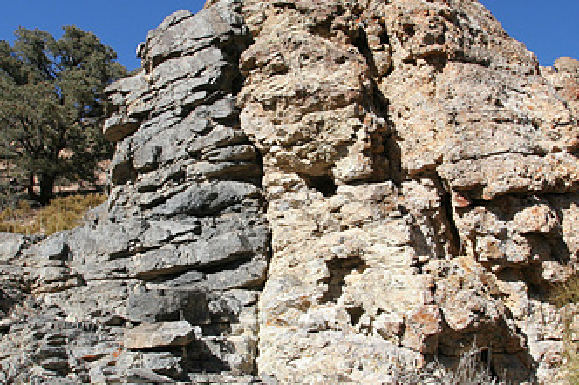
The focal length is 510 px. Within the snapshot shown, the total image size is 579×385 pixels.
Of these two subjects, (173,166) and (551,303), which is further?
(173,166)

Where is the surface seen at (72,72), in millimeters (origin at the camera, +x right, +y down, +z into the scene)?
(-9025, -5017, 21460)

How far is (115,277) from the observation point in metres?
6.18

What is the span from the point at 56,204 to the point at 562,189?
14752 mm

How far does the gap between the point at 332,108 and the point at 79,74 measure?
1834 cm

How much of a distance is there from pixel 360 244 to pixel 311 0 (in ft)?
10.9

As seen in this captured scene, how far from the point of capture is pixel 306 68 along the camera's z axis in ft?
20.3

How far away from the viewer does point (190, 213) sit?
642 cm

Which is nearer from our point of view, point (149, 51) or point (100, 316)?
point (100, 316)

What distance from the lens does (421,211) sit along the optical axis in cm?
552

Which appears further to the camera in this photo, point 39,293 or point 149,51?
point 149,51

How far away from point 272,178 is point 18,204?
44.4ft

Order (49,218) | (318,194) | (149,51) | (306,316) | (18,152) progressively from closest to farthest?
(306,316), (318,194), (149,51), (49,218), (18,152)

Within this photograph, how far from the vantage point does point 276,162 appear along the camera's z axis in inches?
246

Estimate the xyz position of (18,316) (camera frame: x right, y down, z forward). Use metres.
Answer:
(-2.97, 1.36, 5.62)

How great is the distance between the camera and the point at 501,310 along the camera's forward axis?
16.0 ft

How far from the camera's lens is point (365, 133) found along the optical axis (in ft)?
18.8

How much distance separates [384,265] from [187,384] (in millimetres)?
2188

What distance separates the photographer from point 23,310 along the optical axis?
5759mm

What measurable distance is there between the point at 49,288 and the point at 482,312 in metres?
4.89

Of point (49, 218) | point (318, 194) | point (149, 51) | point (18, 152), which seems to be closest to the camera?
point (318, 194)

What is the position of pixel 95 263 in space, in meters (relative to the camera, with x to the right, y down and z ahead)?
(-2.40, 0.88, 6.32)

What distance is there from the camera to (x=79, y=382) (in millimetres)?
4764
